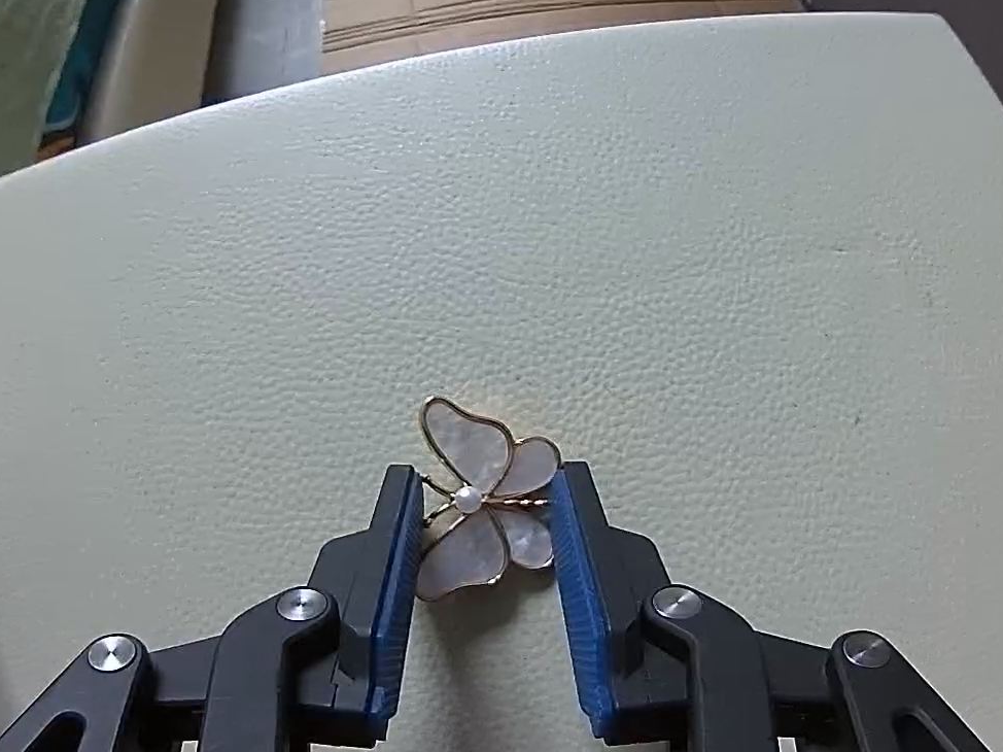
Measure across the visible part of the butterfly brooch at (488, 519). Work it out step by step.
Physical span ≈ 3.4 cm
Edges: (487, 584), (490, 418)
Apparent span = √((490 - 487)² + (584 - 418)²) = 166 px
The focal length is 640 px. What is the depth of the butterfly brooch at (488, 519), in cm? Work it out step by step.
Depth = focal length · physical span / apparent span = 640 · 3.4 / 166 = 13.1 cm
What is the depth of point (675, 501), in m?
0.12
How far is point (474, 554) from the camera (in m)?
0.12
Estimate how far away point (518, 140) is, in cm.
15.9
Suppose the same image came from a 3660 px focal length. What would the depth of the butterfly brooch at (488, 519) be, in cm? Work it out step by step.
Depth = focal length · physical span / apparent span = 3660 · 3.4 / 166 = 75.0 cm
